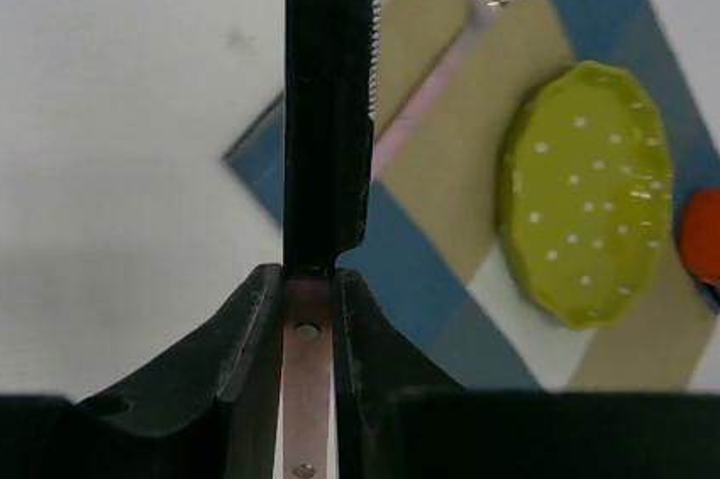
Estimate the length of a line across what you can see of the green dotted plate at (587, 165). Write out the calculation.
True span ≈ 19.2 cm
Edge pixels: (585, 61), (585, 327)
Span in pixels = 327 - 61 = 266 px
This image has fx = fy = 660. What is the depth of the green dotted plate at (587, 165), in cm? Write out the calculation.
Depth = focal length * true span / span in pixels = 660 * 19.2 / 266 = 47.6 cm
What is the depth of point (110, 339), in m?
0.301
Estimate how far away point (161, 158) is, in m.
0.311
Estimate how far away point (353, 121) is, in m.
0.121
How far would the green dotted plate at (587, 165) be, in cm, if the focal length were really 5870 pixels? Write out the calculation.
Depth = focal length * true span / span in pixels = 5870 * 19.2 / 266 = 423.7 cm
